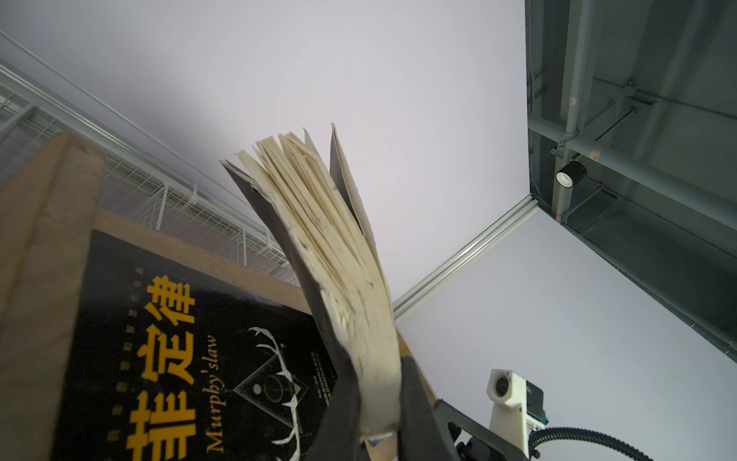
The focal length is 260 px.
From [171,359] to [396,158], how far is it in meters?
0.411

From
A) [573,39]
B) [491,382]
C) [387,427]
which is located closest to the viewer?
[387,427]

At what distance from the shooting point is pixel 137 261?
0.466 ft

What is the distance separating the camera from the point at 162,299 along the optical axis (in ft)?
0.469

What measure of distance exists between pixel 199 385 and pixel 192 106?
288 millimetres

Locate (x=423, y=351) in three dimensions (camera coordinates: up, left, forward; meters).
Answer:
(-0.321, -0.139, 0.715)

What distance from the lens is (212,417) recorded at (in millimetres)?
131

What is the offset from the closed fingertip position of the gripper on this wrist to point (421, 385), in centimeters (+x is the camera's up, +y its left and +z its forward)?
(0.7, -1.5, -1.7)

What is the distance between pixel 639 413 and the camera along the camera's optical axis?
1.674 feet

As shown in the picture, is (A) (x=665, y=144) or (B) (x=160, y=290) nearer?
(B) (x=160, y=290)

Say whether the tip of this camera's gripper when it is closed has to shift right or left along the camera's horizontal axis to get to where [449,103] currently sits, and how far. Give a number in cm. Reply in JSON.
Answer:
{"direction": "right", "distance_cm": 13.4}

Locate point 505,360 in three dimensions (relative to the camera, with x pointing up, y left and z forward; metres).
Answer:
(-0.305, -0.325, 0.634)

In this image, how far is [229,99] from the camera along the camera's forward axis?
30.9cm

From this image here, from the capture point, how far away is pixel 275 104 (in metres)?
0.333

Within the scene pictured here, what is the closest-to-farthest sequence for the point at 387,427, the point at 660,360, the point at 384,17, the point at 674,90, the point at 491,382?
the point at 387,427
the point at 491,382
the point at 384,17
the point at 660,360
the point at 674,90

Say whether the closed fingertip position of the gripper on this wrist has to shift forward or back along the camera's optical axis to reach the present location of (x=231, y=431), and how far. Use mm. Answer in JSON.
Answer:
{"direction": "forward", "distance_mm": 41}

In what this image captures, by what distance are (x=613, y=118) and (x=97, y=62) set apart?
3384 millimetres

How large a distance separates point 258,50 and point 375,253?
0.306 meters

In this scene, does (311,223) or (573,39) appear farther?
(573,39)

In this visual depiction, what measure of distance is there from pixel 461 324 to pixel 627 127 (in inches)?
113.61

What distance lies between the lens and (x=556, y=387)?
576 millimetres

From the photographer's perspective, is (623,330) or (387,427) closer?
(387,427)

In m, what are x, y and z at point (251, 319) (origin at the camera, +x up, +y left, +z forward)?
(-0.065, 0.092, 0.196)

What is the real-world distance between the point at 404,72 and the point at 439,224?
0.361 meters

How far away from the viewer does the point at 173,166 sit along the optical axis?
325 mm

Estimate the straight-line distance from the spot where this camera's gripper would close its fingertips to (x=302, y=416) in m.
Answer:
0.124

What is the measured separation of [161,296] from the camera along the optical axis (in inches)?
5.65
